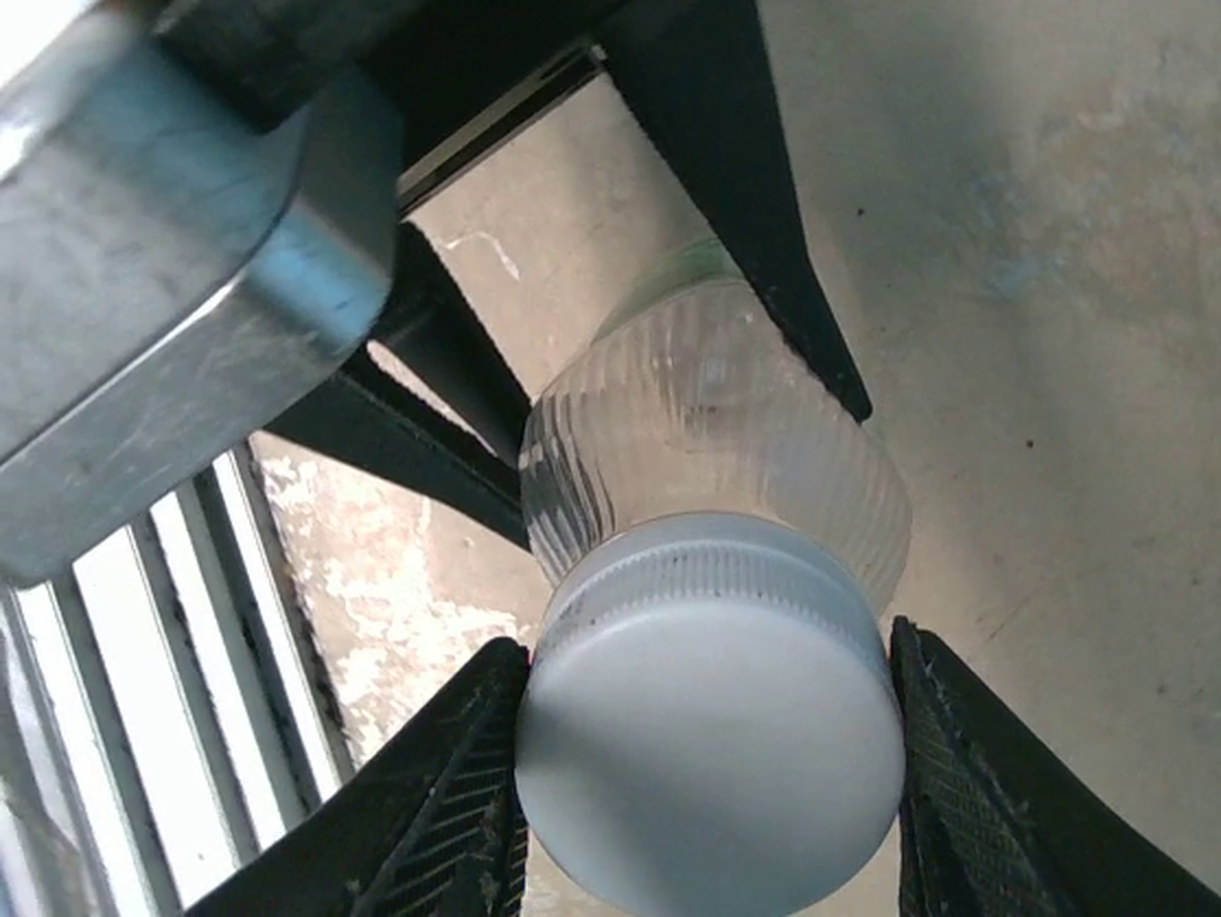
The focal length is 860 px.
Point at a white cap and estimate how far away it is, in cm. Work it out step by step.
Pixel: (712, 743)
Endpoints: (521, 714), (898, 714)
Size in the image = 898 - 521 = 377 px
Real size ~ 3.7 cm
Distance from the camera = focal length * real size / size in the image = 860 * 3.7 / 377 = 8.4 cm
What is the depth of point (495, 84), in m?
0.106
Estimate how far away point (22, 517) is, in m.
0.060
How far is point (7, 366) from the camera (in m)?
0.052
